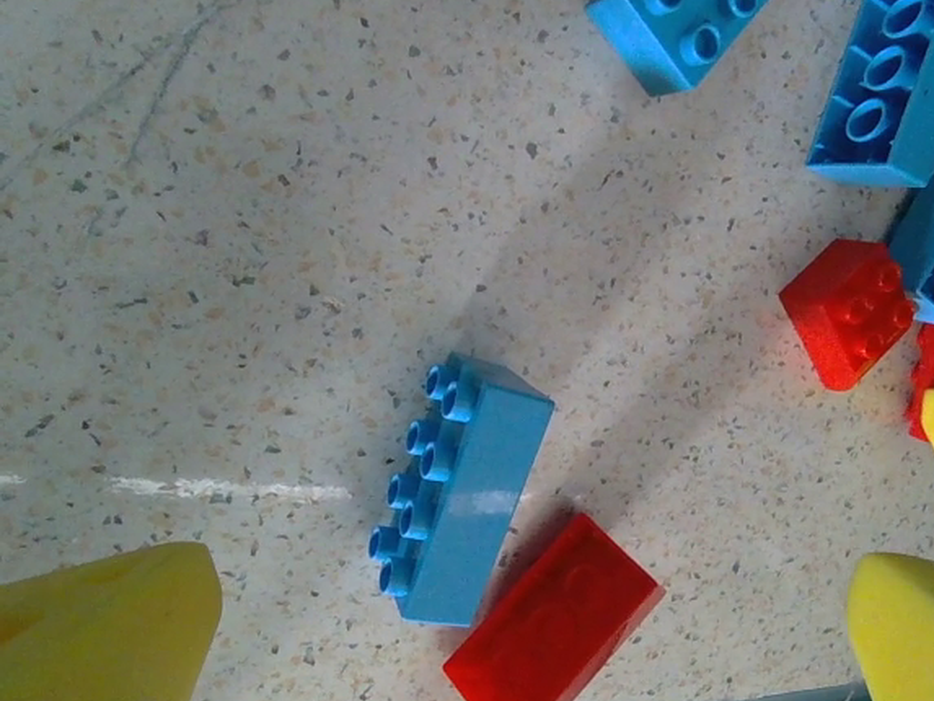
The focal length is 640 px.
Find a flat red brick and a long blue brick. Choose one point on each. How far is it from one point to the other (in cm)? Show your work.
Flat red brick: pixel (553, 625), depth ≈ 18.6 cm
Long blue brick: pixel (460, 488), depth ≈ 15.3 cm
Gap in the image plane ≈ 5.3 cm
Depth gap = 18.6 - 15.3 = 3.3 cm
Total distance = √(gap in the image plane² + depth gap²) = √(5.3² + 3.3²) = 6.2 cm
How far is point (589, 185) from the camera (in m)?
0.181
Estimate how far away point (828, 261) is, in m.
0.214
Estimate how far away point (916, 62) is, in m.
0.186
